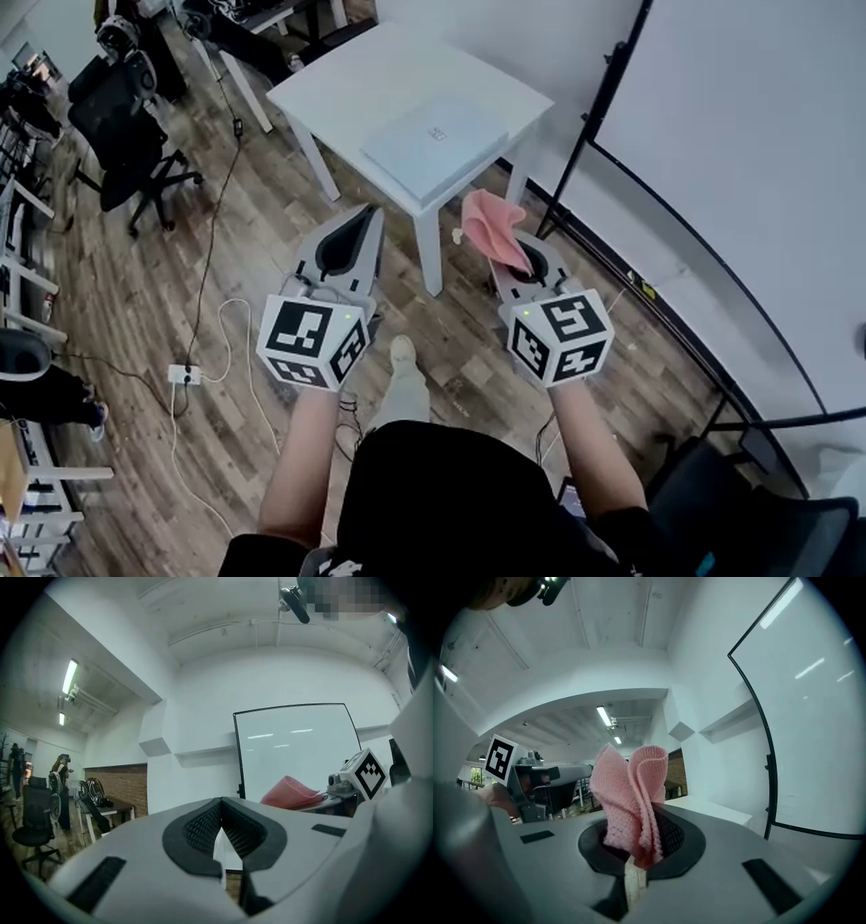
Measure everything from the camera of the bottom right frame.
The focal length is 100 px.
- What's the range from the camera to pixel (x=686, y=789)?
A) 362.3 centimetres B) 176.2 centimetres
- B
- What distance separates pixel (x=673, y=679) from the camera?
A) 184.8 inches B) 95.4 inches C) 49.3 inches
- C
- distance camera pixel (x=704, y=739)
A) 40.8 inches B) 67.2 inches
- A
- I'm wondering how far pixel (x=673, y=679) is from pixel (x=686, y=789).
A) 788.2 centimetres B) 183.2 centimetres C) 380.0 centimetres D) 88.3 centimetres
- B
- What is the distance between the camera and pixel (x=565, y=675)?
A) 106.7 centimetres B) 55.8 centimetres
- A
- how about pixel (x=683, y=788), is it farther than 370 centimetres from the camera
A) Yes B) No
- B
